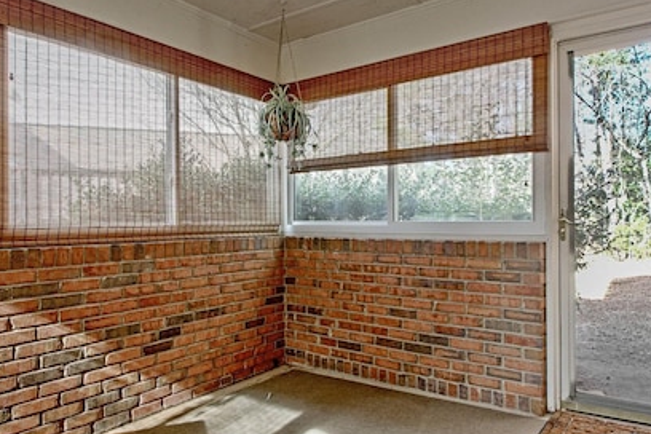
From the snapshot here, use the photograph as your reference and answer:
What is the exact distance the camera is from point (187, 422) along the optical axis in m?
2.80

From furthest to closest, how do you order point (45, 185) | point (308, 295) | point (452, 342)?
point (308, 295) > point (452, 342) > point (45, 185)

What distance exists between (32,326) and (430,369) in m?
2.40

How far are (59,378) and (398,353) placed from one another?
2110mm

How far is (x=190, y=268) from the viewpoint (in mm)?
3185

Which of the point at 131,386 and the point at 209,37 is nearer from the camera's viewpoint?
the point at 131,386

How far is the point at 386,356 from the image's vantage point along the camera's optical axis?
3.37 metres

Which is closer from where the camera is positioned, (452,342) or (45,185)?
(45,185)

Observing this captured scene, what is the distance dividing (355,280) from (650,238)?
75.6 inches

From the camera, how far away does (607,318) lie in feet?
9.10

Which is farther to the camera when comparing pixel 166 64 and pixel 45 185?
pixel 166 64

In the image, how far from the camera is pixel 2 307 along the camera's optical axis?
231cm

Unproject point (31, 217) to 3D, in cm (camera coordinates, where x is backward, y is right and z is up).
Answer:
(-249, -154, -1)

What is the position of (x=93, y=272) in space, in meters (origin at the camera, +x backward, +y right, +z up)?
(-2.67, -1.31, -0.32)

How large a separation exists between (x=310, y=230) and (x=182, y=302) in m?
1.20

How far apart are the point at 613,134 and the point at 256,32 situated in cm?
266

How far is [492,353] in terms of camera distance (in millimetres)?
2924

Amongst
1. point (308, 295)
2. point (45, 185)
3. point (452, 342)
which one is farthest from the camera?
point (308, 295)

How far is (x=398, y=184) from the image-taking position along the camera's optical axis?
344 centimetres

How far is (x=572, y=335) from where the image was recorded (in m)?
2.79

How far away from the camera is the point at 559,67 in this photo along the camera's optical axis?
285cm

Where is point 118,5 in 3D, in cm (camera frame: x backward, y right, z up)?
(-290, -124, 127)

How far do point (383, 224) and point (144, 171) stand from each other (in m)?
1.69
